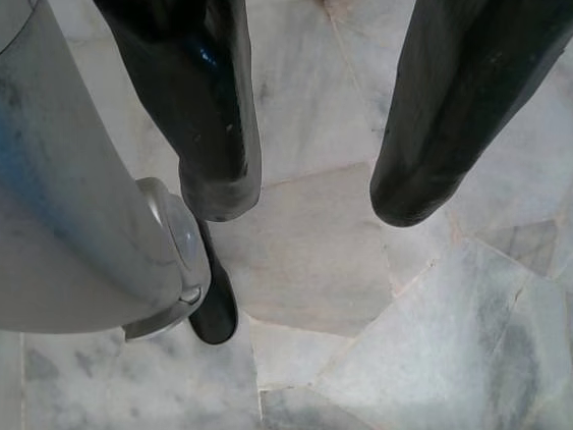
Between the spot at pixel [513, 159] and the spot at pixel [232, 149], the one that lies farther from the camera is the spot at pixel [513, 159].
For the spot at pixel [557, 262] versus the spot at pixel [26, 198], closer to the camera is the spot at pixel [26, 198].
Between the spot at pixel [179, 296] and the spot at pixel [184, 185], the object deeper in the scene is the spot at pixel [179, 296].
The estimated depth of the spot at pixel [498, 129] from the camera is 6.4 cm.
